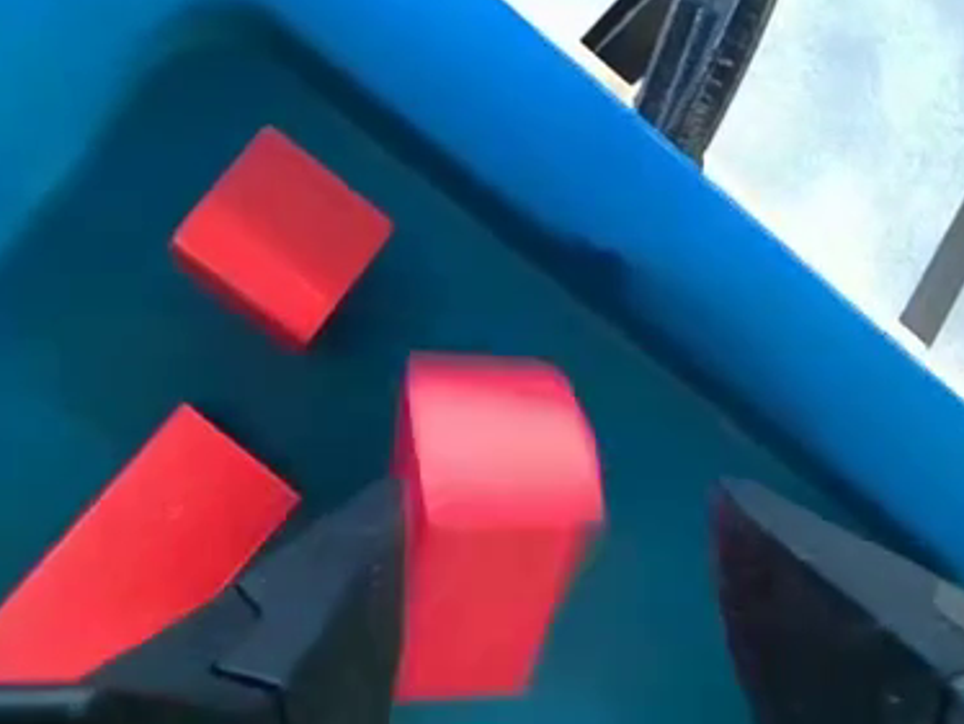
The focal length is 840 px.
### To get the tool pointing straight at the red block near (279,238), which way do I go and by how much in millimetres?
50 millimetres to the left, 23 millimetres up

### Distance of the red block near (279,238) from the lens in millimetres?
around 158 millimetres

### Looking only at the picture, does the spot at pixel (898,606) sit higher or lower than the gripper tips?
lower

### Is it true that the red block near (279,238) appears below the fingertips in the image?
no

